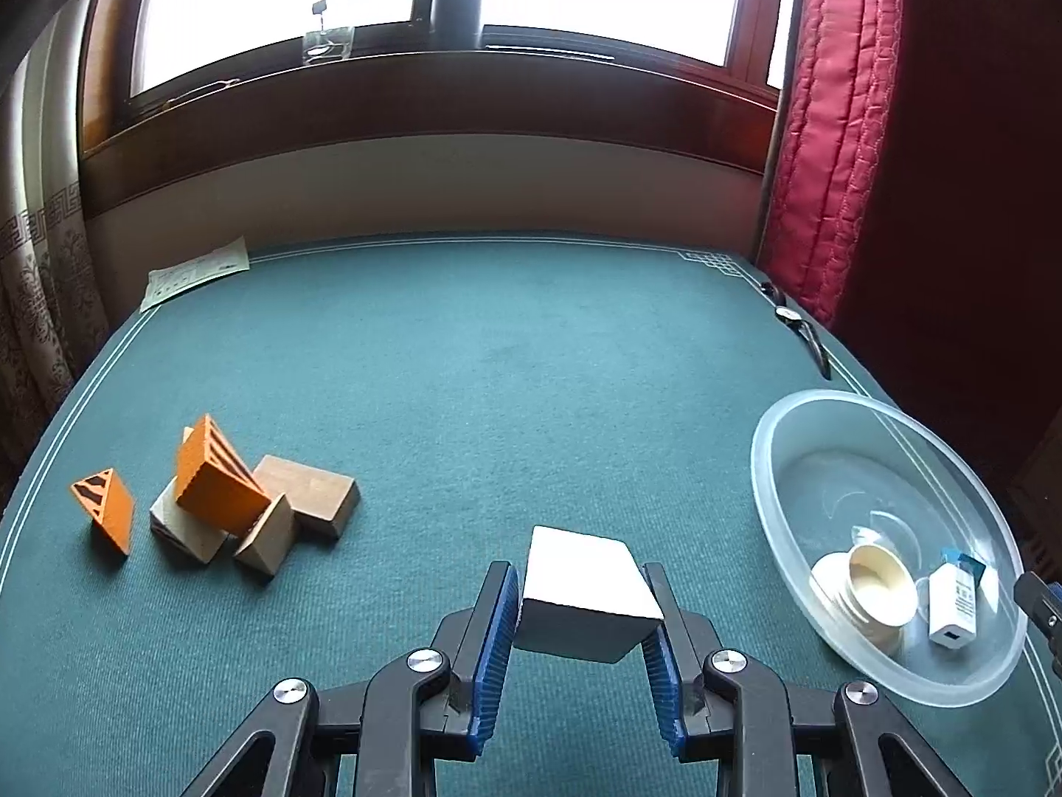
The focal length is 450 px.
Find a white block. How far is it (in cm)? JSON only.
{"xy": [584, 584], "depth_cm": 10.5}
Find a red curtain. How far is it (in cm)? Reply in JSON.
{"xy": [831, 141], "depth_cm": 36.4}
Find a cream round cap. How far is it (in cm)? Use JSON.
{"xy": [875, 580], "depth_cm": 19.5}
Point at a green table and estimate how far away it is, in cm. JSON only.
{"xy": [462, 370], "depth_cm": 29.7}
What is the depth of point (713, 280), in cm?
48.4
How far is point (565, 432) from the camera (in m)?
0.27
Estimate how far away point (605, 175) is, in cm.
51.6
